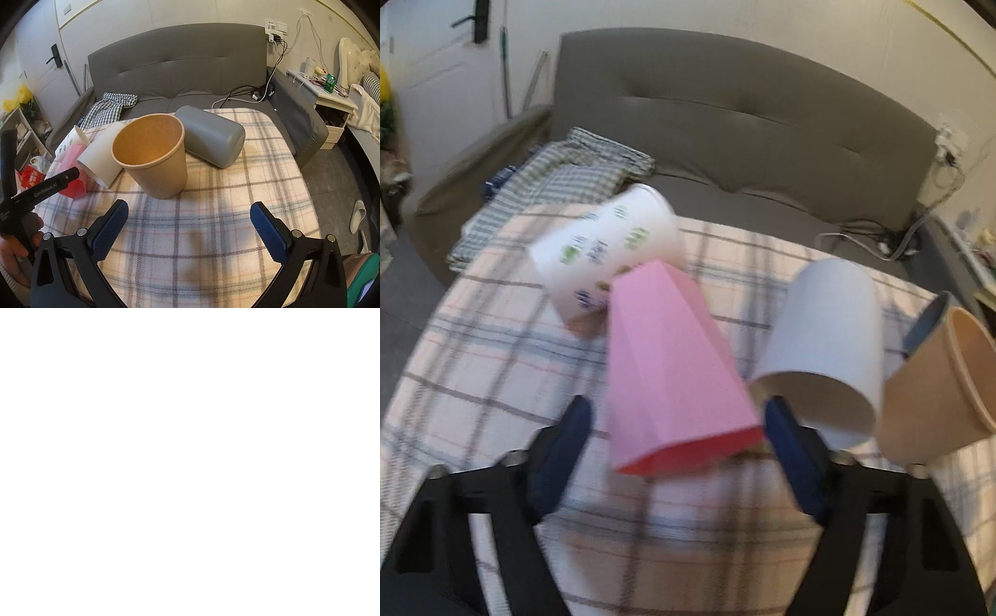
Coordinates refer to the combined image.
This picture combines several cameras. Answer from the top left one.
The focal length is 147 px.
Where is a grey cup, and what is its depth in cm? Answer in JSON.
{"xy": [210, 136], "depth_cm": 18.6}
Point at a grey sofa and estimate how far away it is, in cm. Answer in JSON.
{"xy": [178, 71], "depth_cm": 72.5}
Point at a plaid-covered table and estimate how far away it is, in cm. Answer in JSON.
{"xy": [214, 237], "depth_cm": 15.6}
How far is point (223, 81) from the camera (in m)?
0.739
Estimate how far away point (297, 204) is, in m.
0.160
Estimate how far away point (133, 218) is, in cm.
18.1
